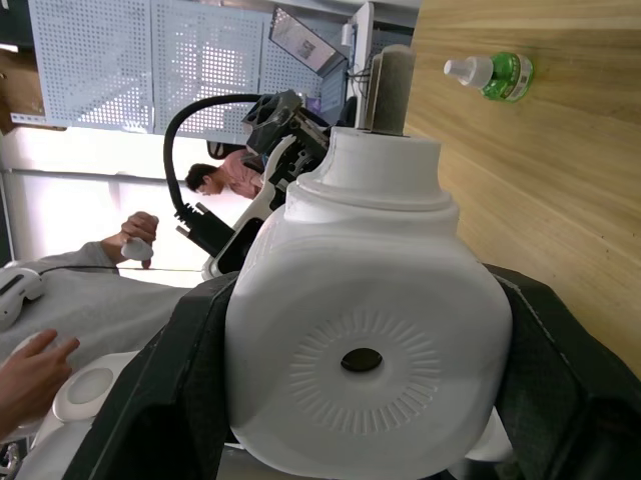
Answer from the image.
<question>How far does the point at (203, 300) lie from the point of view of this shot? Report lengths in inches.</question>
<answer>about 3.1 inches</answer>
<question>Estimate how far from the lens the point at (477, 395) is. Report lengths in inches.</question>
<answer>about 3.0 inches</answer>
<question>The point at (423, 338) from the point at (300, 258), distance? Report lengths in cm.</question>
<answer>about 2.8 centimetres</answer>
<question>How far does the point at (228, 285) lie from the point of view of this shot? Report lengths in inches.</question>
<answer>about 3.4 inches</answer>
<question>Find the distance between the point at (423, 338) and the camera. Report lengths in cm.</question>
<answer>about 7.3 centimetres</answer>
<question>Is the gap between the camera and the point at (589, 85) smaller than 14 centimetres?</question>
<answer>no</answer>
